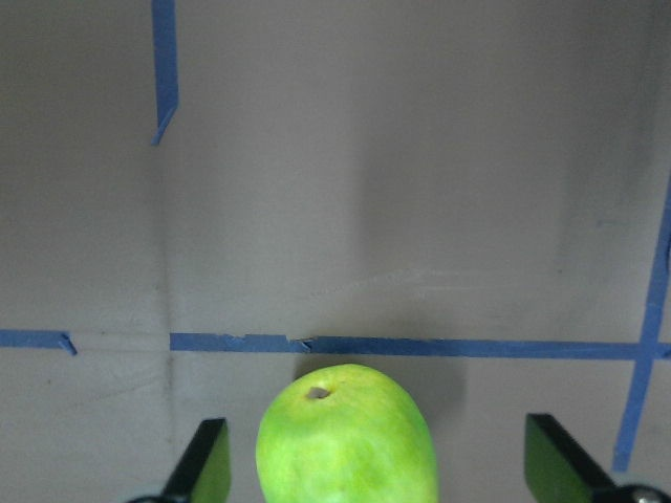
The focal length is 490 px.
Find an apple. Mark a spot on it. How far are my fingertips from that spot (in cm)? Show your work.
Where the fingertips would meet: at (373, 427), depth ≈ 16.0 cm
Apple: at (343, 437), depth ≈ 19.8 cm
Forward = object depth - fingertip depth = 19.8 - 16.0 = 3.8 cm
Right of the fingertips ≈ -0.9 cm
Down from the fingertips ≈ 1.8 cm
Distance = √(forward² + right² + down²) = √(3.8² + (-0.9)² + 1.8²) = 4.3 cm
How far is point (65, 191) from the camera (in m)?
0.229
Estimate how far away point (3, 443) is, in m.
0.265
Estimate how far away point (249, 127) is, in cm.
22.3
